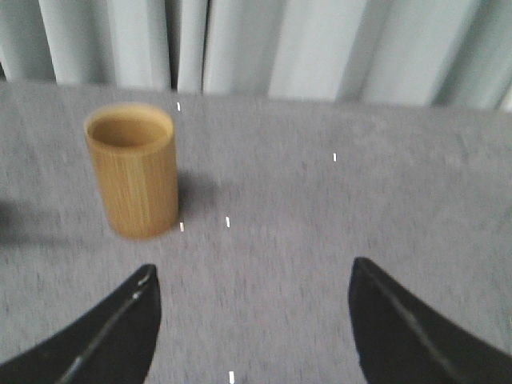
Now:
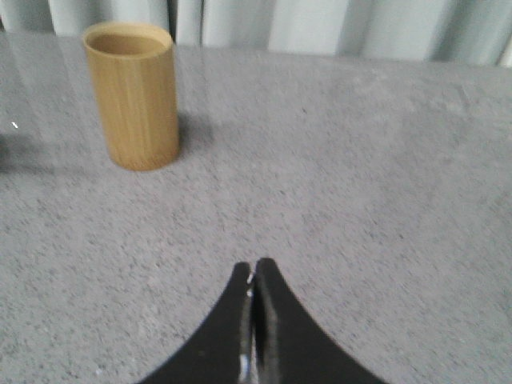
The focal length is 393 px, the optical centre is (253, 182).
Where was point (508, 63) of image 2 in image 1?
[508, 107]
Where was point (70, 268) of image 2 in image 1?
hidden
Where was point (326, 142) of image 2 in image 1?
[324, 201]
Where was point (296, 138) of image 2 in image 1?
[295, 197]
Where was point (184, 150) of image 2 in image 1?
[184, 215]
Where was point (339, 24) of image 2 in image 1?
[338, 72]
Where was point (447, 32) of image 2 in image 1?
[446, 77]
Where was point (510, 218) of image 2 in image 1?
[507, 289]
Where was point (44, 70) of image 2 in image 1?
[47, 124]
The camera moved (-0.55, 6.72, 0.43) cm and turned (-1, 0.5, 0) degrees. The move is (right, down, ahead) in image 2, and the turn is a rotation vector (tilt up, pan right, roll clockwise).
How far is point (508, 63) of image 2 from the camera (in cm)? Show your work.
Same point in image 1: (508, 107)
Lens distortion: small
Without the rotation = (508, 107) rotated by (1, -0.5, 0) degrees = (504, 100)
Disparity in y = 100 - 63 = 37 px
Pixels from centre = 100 - 182 = -82 px
Depth = (focal length * move down - pixels from centre * move ahead) / disparity = (393 * 6.72 - (-82) * 0.43) / 37 = (2640.96 - (-35.26)) / 37 = 2676.22 / 37 = 72.3 cm
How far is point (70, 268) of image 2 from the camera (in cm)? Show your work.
Same point in image 1: hidden, so can't triangulate
Depth by eye: about 33.0 cm
